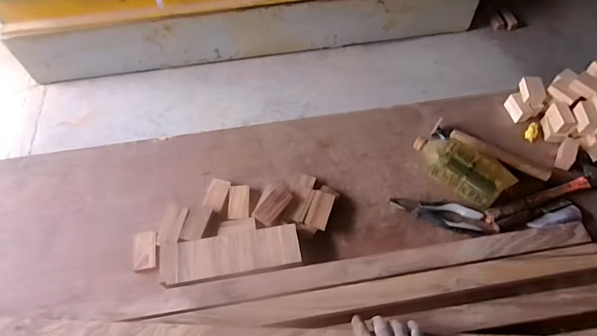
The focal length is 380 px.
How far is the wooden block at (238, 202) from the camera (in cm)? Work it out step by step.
Endpoints: (239, 185), (238, 219)
Real size ≈ 7.7 cm
Size in pixels = sqrt((239 - 238)^2 + (219 - 185)^2) = 34 px
Distance = focal length * real size / size in pixels = 380 * 7.7 / 34 = 86.1 cm
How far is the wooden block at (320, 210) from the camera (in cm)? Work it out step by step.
Endpoints: (326, 192), (313, 229)
Real size ≈ 8.6 cm
Size in pixels = sqrt((326 - 313)^2 + (229 - 192)^2) = 39 px
Distance = focal length * real size / size in pixels = 380 * 8.6 / 39 = 83.8 cm
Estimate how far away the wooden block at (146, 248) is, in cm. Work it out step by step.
Endpoints: (144, 232), (144, 270)
Real size ≈ 8.0 cm
Size in pixels = 270 - 232 = 38 px
Distance = focal length * real size / size in pixels = 380 * 8.0 / 38 = 80.0 cm
